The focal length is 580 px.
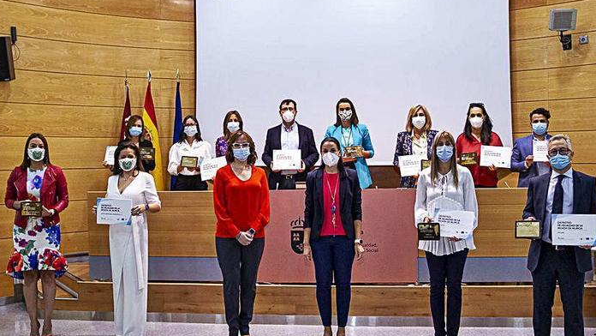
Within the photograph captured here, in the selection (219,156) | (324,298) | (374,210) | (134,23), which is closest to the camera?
(324,298)

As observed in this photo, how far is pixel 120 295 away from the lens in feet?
14.4

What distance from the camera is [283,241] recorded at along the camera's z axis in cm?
503

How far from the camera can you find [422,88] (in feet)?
21.0

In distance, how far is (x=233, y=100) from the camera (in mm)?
6719

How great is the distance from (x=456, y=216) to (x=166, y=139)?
4.20 meters

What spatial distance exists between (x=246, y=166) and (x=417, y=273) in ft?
5.77

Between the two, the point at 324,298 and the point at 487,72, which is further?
the point at 487,72

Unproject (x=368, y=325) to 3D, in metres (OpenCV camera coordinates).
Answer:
(0.59, 1.30, 4.79)

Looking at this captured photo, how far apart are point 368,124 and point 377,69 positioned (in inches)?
24.4

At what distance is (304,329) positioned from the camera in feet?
15.5

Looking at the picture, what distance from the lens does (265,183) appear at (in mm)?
4274

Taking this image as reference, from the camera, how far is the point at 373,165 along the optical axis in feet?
21.1

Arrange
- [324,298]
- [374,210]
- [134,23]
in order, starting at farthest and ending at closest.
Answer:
[134,23]
[374,210]
[324,298]

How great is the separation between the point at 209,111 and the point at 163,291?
2400 mm

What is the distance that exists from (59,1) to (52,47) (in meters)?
0.52

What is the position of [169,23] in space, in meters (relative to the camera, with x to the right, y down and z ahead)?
(-1.50, -1.69, 6.96)

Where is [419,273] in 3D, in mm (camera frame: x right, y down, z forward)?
(1027, 896, 4877)

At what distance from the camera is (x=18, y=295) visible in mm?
5905

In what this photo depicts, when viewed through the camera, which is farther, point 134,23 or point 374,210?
point 134,23

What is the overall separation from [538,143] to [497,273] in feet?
3.75

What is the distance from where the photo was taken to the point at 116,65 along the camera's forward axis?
6.74 meters
